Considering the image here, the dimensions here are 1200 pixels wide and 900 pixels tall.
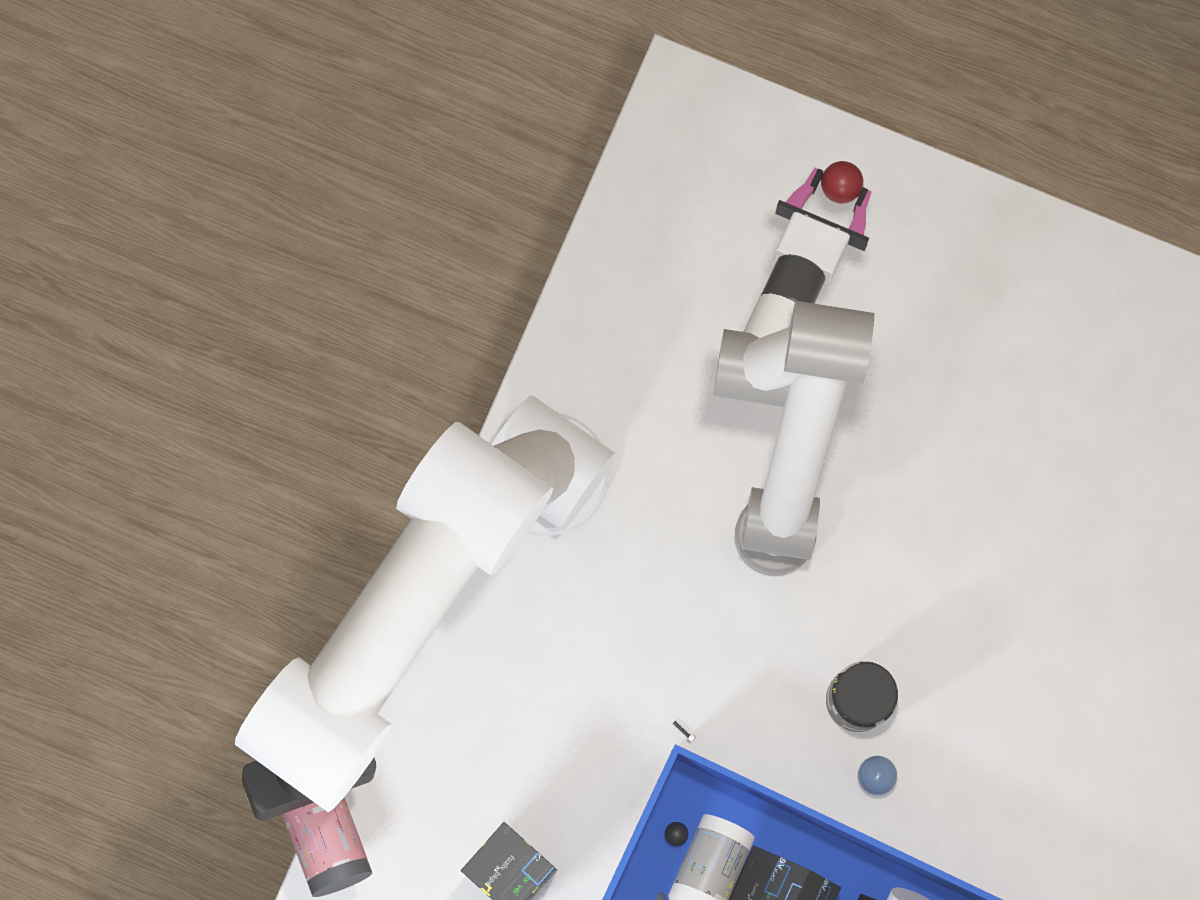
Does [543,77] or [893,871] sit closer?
[893,871]

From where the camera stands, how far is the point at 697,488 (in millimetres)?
2938

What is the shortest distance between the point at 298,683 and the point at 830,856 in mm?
686

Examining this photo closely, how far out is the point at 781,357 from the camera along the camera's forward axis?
97.94 inches

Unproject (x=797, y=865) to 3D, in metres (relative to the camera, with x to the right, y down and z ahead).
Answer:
(0.206, 0.434, 2.776)

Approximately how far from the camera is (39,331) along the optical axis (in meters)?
3.78

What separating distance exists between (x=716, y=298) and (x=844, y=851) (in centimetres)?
62.6

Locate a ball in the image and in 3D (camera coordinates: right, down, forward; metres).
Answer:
(877, 775), at (0.297, 0.348, 2.844)

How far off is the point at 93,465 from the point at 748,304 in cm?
118.7

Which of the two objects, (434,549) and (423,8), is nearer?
(434,549)

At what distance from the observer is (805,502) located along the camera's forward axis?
272.4 cm

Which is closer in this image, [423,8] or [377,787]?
[377,787]

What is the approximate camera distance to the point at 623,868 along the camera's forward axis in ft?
9.02

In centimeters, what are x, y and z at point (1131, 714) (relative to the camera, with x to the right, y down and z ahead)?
(57.9, 28.8, 289.8)

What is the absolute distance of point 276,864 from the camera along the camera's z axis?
3.66 meters

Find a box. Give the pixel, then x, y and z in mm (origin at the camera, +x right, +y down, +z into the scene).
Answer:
[508, 867], at (-92, 421, 2680)

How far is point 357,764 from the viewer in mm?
2484

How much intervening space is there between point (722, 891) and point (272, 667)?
1140mm

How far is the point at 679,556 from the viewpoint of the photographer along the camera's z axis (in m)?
2.93
